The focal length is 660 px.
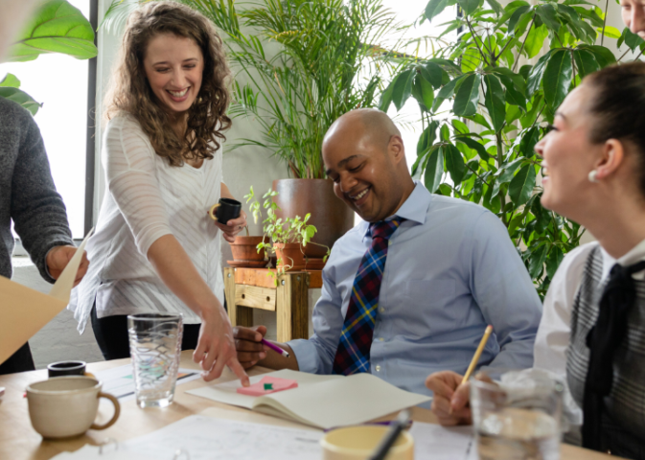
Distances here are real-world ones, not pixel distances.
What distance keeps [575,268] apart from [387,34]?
2.81m

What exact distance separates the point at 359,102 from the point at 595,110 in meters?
2.40

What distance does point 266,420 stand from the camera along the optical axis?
1046 mm

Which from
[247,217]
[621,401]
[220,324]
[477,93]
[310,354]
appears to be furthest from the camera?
[247,217]

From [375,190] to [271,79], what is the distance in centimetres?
192

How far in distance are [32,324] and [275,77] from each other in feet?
8.47

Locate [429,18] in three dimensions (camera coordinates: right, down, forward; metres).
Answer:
(0.46, -0.91, 2.78)

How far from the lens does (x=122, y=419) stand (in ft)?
3.49

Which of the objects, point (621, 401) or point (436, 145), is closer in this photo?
point (621, 401)

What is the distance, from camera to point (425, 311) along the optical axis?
1.66 meters

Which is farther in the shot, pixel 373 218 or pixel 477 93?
pixel 477 93

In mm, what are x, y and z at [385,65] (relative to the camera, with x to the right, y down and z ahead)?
(354, -921, 3653)

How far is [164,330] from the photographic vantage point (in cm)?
114

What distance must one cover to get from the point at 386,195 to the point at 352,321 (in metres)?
0.36

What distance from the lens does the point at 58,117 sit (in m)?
3.23

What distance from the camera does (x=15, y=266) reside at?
9.28 ft

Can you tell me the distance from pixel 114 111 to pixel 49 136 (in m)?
1.65

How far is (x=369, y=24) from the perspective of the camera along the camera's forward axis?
11.2ft

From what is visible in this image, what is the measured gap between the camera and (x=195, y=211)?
5.84 ft

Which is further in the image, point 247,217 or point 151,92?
point 247,217

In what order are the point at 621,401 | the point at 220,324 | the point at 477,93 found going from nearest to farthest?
the point at 621,401 → the point at 220,324 → the point at 477,93

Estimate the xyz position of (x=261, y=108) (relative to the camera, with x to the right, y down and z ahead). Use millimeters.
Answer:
(-336, -666, 3598)

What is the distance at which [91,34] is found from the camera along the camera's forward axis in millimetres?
2128
